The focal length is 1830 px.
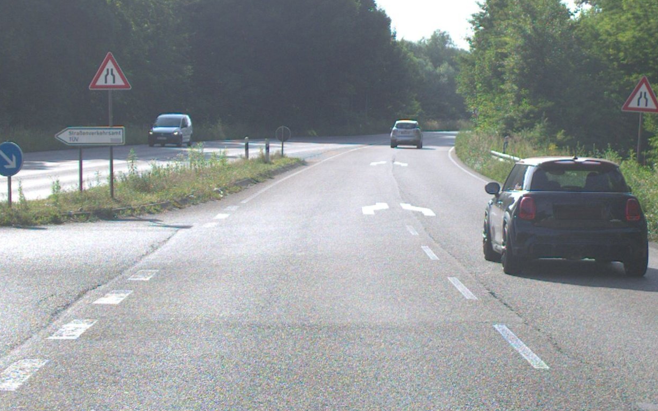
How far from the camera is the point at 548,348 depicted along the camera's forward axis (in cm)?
1418

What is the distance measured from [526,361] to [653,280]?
340 inches

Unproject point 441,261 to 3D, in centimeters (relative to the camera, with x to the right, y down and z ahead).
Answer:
(147, 72, 2401)

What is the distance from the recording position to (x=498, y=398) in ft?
36.9

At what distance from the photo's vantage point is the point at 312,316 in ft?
53.9

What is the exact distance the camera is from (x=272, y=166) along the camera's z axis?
56.5 meters

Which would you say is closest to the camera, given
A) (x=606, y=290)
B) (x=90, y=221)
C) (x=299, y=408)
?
(x=299, y=408)

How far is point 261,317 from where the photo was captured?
52.9 feet

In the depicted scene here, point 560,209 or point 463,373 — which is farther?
point 560,209

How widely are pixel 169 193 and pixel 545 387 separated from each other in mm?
27079

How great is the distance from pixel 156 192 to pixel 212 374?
84.7 ft

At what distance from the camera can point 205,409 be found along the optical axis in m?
10.6

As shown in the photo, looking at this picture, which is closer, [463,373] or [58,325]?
[463,373]

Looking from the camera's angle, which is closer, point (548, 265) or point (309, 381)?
point (309, 381)

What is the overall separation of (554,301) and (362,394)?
23.7 feet

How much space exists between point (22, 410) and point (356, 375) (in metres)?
2.63

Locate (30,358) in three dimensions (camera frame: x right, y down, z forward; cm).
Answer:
(-209, 106, 1285)

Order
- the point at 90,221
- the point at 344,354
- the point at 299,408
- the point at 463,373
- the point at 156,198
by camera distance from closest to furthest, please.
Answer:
the point at 299,408
the point at 463,373
the point at 344,354
the point at 90,221
the point at 156,198

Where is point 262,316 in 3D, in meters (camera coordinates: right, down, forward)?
(-0.59, 0.98, 16.28)

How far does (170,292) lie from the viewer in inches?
728

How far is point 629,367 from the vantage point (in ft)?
42.9

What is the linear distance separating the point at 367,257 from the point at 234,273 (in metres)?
3.33

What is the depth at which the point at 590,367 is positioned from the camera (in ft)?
42.6
